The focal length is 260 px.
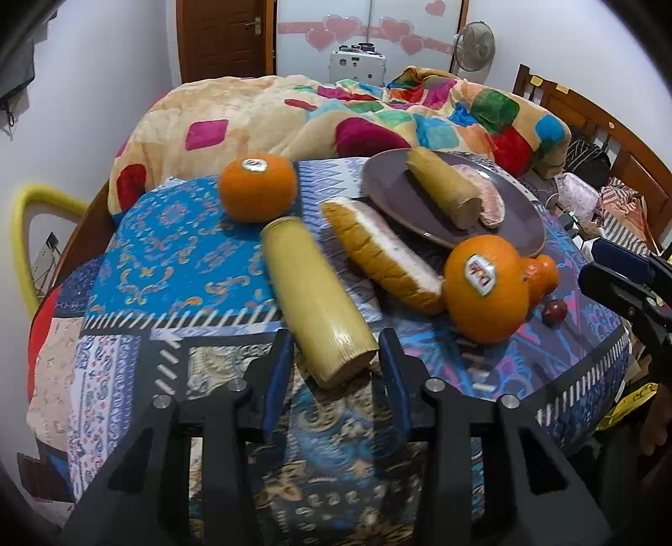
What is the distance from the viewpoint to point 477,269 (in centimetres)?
11.2

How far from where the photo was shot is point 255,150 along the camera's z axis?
41.8 cm

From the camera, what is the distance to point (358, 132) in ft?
1.324

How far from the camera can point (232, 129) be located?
0.425m

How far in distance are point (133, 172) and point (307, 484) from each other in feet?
2.090

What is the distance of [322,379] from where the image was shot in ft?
0.353

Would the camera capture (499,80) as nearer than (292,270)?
No

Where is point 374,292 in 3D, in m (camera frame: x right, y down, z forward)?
(0.024, 0.014, 0.166)

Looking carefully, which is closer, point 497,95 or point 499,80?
point 497,95

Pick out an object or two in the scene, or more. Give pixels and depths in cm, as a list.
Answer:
- blue patterned cloth (176, 234): 19.8 cm

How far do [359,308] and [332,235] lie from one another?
0.069m

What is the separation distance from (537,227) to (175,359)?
0.319 meters

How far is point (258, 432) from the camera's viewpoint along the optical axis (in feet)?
0.203

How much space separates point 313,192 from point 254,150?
260mm

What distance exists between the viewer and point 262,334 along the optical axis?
14.2cm

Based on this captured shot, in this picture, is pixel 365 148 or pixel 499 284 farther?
pixel 365 148

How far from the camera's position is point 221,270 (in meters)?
0.173

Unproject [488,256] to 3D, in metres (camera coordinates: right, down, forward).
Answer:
(0.075, -0.007, 0.112)
